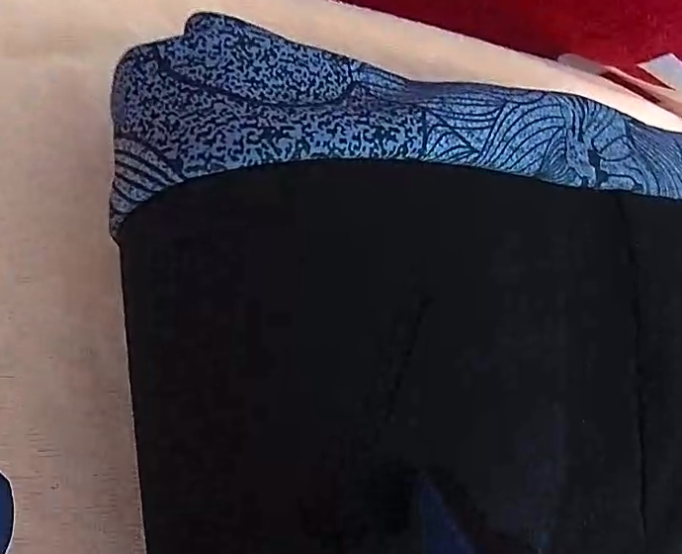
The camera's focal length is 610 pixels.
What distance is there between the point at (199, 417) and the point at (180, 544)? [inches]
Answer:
1.0
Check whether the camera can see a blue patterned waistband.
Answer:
Yep.
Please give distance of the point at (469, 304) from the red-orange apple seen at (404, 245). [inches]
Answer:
Not in the image.
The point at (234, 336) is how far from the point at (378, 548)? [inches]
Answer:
2.0
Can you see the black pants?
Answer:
Yep.
